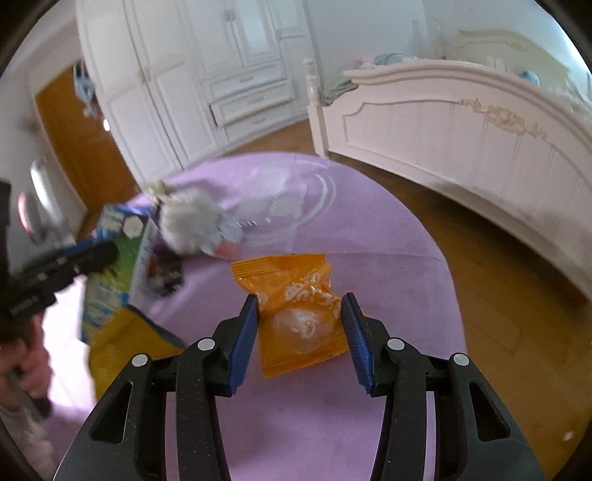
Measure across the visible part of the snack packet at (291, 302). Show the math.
Actual size: about 6.4 cm
Edge pixels: (277, 255), (310, 366)
Size in pixels = sqrt((310 - 277)^2 + (366 - 255)^2) = 116 px
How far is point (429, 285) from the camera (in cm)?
14.7
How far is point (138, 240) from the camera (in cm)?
15.2
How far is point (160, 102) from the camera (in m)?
1.37
